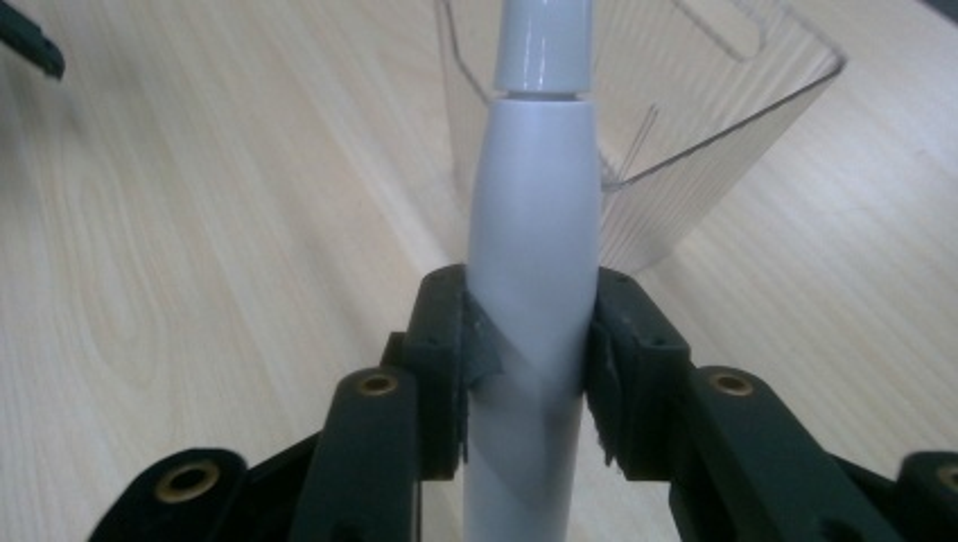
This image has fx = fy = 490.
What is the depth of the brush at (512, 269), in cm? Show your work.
Real span ≈ 2.4 cm
Endpoints: (466, 267), (597, 274)
Span in the image = √((597 − 466)² + (274 − 267)²) = 131 px
Distance = focal length × real span / span in the image = 490 × 2.4 / 131 = 9.0 cm
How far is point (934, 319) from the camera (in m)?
0.238
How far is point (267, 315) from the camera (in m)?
0.229
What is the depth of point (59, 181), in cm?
25.7
